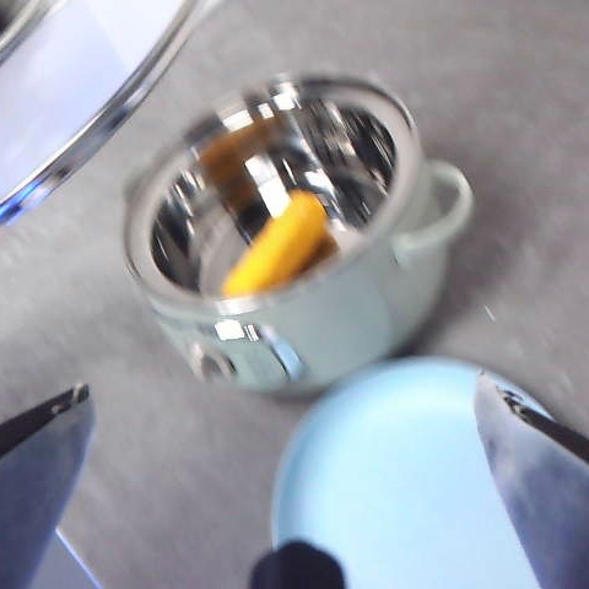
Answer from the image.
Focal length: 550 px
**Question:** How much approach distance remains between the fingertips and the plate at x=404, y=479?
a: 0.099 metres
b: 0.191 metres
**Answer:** b

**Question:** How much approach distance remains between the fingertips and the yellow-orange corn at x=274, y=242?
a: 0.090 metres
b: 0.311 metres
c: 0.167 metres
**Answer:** b

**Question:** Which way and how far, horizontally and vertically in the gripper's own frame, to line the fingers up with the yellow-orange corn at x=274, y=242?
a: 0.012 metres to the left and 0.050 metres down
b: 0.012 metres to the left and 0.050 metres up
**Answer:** a

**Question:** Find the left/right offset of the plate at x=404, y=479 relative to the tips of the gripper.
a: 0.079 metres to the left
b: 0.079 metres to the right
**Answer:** b

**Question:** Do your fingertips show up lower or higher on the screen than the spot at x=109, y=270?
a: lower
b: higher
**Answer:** a

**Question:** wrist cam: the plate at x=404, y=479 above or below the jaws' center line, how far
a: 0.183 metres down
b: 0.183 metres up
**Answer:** a

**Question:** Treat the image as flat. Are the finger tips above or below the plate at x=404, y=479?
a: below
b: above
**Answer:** b

